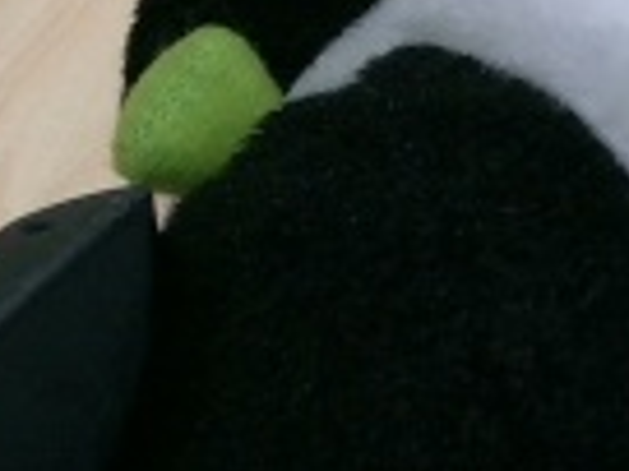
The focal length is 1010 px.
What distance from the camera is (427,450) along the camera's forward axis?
70 mm

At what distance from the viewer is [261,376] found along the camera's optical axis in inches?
3.11

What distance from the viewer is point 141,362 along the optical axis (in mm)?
87

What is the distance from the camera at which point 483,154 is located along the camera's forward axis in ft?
0.263

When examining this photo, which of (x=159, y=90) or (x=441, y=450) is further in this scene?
(x=159, y=90)

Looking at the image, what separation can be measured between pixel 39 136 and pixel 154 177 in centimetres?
15.8

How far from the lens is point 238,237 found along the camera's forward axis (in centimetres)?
8.6

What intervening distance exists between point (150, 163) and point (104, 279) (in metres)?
0.017

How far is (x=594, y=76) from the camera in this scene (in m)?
0.079

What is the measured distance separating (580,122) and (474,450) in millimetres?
28

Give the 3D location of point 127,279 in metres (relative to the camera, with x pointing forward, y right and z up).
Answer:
(0.085, -0.014, -0.003)

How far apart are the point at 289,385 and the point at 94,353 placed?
1.5cm

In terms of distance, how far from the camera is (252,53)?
0.317 ft

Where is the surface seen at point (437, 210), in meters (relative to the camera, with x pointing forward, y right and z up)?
(0.079, 0.010, 0.002)

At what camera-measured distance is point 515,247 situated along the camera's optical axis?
75 mm

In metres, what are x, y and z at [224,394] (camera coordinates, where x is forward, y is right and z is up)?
(0.080, -0.006, -0.012)

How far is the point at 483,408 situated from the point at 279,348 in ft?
0.056

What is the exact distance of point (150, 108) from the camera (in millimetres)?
96

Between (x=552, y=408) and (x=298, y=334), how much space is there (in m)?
0.020
